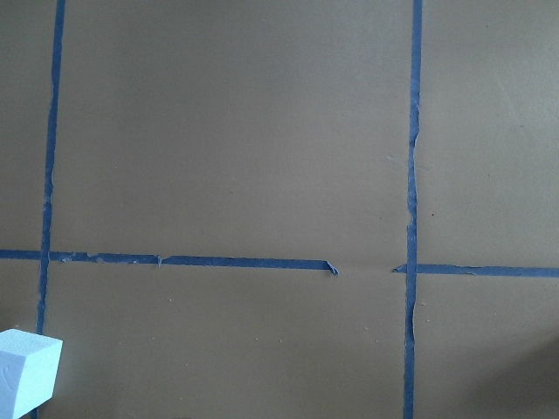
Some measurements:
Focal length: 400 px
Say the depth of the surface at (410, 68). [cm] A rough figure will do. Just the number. 44
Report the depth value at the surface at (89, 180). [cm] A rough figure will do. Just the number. 44
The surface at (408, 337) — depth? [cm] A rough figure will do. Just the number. 42
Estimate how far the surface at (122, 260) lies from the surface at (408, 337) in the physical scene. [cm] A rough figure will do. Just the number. 31
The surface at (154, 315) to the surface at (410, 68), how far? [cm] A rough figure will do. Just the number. 38
